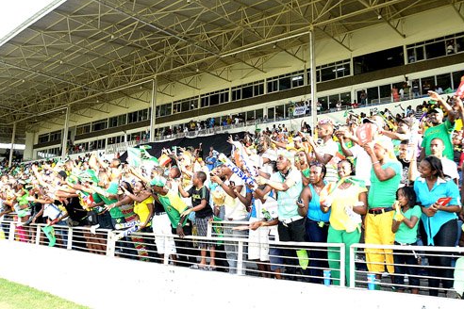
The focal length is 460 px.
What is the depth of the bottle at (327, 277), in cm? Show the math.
Edge pixels: (327, 269), (327, 285)
True size ≈ 18.2 cm
Apparent size = 285 - 269 = 16 px
Depth = focal length × true size / apparent size = 460 × 18.2 / 16 = 523.2 cm
